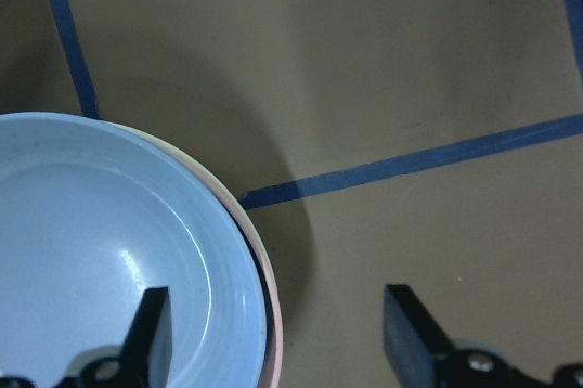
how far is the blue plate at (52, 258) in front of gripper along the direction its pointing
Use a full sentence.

Only counting the approach direction, the blue plate at (52, 258) is forward of the fingertip plane by 109 millimetres.

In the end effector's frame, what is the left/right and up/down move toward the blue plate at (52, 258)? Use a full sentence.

To center the blue plate at (52, 258) on the tool axis, the gripper moves 114 millimetres left and 24 millimetres down.

